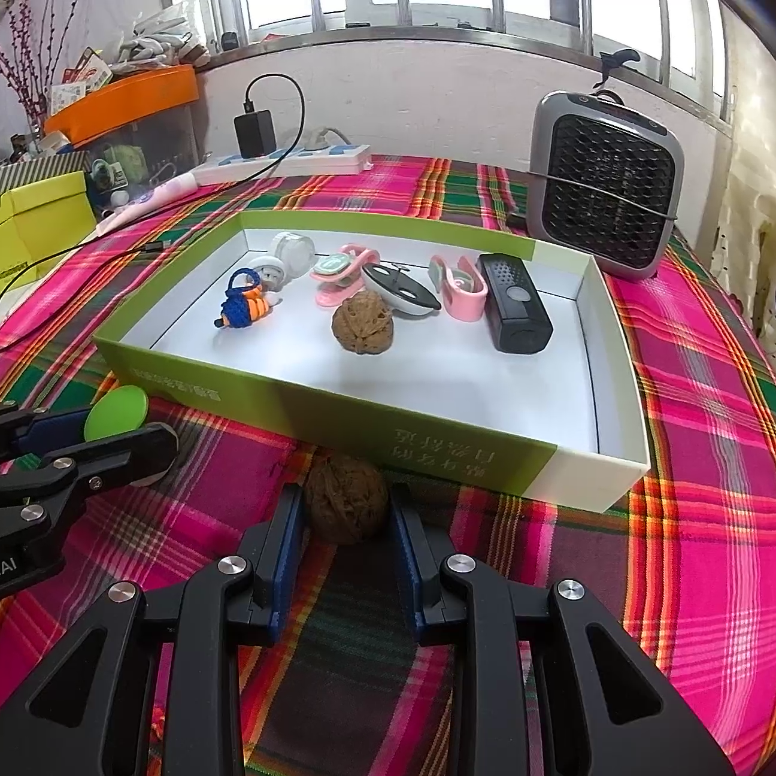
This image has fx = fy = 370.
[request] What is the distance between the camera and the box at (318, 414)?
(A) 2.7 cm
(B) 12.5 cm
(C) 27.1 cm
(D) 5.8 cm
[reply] (B) 12.5 cm
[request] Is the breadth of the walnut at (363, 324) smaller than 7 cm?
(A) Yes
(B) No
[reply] (A) Yes
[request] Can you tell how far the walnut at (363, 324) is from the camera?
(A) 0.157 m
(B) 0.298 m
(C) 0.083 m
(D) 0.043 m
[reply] (A) 0.157 m
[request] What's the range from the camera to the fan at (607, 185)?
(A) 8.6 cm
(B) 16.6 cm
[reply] (B) 16.6 cm
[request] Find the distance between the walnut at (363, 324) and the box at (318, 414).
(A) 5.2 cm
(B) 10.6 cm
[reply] (A) 5.2 cm
